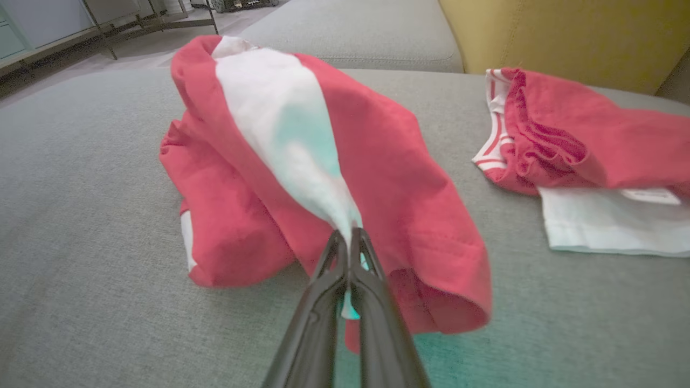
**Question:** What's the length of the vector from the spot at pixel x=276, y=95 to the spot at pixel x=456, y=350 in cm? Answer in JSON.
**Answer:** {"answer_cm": 13.9}

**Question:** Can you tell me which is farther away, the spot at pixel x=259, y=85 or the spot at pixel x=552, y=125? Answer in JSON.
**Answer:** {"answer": "spot at pixel x=552, y=125"}

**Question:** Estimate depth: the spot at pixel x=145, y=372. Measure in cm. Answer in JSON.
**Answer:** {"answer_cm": 12.9}

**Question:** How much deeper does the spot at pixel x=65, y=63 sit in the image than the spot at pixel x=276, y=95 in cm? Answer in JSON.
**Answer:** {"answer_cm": 168.3}

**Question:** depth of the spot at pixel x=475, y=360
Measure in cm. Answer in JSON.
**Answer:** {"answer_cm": 12.2}

